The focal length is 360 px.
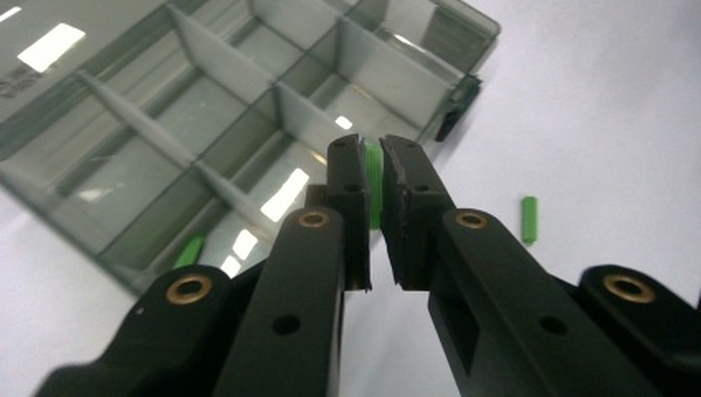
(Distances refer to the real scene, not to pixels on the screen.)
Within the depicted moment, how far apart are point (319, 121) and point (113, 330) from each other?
0.13 metres

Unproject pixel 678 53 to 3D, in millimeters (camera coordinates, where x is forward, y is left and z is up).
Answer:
(245, -225, 99)

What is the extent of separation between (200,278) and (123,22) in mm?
203

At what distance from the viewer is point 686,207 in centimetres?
20.5

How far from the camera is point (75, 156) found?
174mm

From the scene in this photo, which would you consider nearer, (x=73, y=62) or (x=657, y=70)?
(x=73, y=62)

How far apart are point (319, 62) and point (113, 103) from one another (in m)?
0.10

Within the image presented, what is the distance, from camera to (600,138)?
21.5cm

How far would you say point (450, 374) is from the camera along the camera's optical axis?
161 millimetres

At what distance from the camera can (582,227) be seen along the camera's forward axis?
19.3 cm

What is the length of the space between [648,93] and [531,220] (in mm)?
135

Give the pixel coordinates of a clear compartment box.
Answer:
(205, 124)

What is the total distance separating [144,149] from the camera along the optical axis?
0.18m

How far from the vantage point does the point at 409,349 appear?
0.535 ft

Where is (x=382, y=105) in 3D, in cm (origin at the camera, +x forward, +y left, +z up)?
(20.3, -1.8, 5.3)

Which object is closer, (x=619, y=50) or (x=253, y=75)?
(x=253, y=75)

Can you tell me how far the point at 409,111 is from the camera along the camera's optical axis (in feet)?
0.64

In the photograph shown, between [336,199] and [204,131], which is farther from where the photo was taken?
[204,131]
